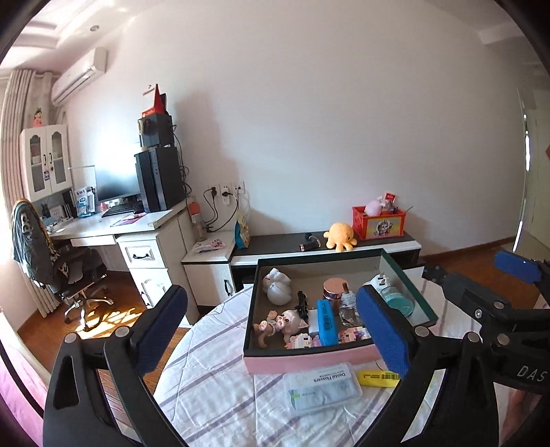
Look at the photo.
Prompt: Give the depth of the dental flosser case at (321, 389) relative to the camera. Answer in m. A rough figure will do.
Response: 0.18m.

Prompt: The blue highlighter at (327, 322) and the pink-fronted open box at (303, 358): distance (m)? A rough figure will do.
Response: 0.07m.

Prompt: Is the blue highlighter at (327, 322) in excess of 0.1m from the lens?
Response: Yes.

Prompt: Say how far the yellow plush octopus at (340, 236) is from the yellow highlighter at (378, 378). Answer in m. A rough figure will do.
Response: 0.99m.

Prompt: Any idea how far the desk at (131, 228) is from the dental flosser case at (321, 389) (m)? A rough figure will do.
Response: 1.08m.

Prompt: What's nearer the camera in this picture, the desk at (131, 228) or the pink-fronted open box at (303, 358)?
Response: The pink-fronted open box.

Prompt: Give the depth of the yellow highlighter at (378, 378) relative to the camera. Answer in m. A rough figure will do.
Response: 0.19m.

